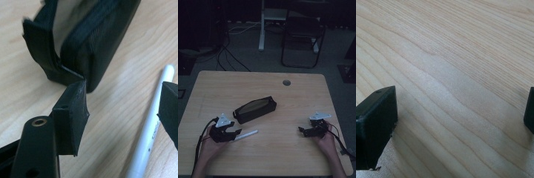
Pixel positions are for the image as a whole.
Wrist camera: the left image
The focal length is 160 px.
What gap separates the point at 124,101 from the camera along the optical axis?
161 millimetres

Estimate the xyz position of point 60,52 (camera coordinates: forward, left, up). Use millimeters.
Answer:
(126, 21, 28)

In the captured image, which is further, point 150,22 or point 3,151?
point 150,22

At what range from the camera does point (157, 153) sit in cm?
13.3

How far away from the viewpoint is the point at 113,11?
12.5cm

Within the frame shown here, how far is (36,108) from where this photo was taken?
16.2cm

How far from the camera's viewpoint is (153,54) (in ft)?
0.63

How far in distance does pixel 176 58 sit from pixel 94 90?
0.11 metres

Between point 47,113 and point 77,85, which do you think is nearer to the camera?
point 77,85

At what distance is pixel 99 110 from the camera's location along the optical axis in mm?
157

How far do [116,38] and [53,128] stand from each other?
107 millimetres

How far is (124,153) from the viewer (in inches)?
5.31

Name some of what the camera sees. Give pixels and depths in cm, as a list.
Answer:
- pen [152,125]: 13.5 cm

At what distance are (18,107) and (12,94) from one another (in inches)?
0.66

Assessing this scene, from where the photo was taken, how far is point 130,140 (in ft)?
0.46

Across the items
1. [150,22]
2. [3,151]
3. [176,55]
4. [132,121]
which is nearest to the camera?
[3,151]

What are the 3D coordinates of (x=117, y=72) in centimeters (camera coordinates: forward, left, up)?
(18.0, -3.3, 1.8)
